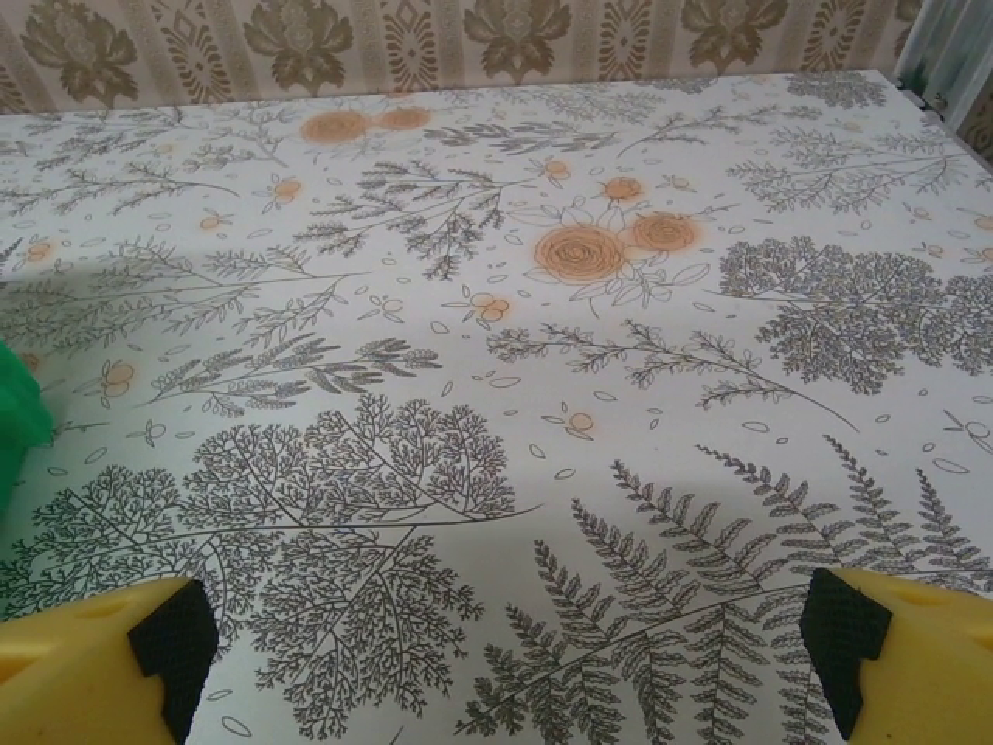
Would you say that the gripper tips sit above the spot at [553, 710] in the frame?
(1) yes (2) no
(1)

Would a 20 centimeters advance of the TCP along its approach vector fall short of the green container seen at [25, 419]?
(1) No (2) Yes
(1)

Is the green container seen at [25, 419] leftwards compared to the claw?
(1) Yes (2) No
(1)

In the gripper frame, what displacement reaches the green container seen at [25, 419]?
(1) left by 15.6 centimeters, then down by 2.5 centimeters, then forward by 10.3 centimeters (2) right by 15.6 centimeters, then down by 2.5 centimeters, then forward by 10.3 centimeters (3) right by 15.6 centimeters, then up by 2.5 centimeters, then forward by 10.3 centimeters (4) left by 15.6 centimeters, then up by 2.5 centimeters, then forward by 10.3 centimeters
(1)

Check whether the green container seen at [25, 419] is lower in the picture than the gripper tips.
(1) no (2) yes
(1)

